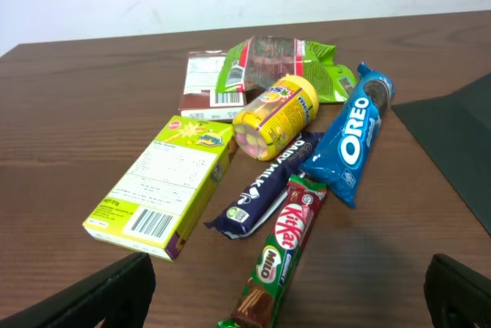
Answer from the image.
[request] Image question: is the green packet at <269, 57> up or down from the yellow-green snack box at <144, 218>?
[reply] up
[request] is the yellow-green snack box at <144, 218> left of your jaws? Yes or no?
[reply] yes
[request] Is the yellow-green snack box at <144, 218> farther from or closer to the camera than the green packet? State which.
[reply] closer
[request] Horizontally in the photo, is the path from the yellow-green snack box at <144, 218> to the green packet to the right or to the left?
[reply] right
